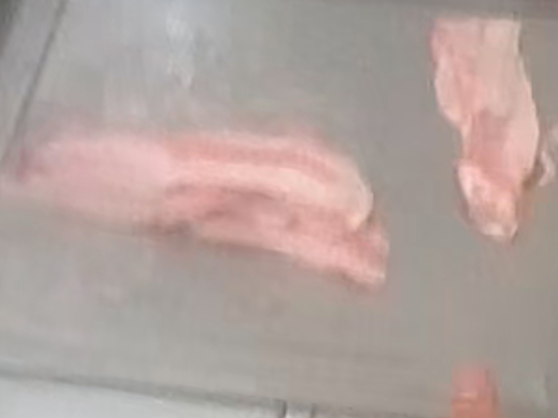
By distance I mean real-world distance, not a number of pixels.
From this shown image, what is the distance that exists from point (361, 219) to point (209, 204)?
7.6cm

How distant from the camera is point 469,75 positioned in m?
0.703

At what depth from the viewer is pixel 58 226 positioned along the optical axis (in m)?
0.658

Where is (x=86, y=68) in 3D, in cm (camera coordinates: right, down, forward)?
(-10.7, -7.8, 71.6)

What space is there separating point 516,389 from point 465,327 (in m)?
0.039

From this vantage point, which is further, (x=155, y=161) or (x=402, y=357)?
(x=155, y=161)

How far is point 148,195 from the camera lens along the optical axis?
662mm

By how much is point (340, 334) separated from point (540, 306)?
0.100 meters

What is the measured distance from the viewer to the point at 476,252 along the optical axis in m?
0.639

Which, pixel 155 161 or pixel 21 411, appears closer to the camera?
pixel 21 411

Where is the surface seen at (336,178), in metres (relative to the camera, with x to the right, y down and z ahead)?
(0.029, -0.015, 0.640)

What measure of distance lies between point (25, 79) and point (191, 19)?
103mm

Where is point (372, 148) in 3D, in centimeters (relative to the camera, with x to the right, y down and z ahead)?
(5.0, -3.2, 68.3)

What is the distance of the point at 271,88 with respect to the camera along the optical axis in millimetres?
715

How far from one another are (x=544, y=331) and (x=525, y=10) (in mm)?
210

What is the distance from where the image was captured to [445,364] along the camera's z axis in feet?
1.989

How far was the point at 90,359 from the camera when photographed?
0.616m

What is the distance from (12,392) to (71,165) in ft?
0.440

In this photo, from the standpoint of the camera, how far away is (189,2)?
0.745 m

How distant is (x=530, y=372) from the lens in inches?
23.92
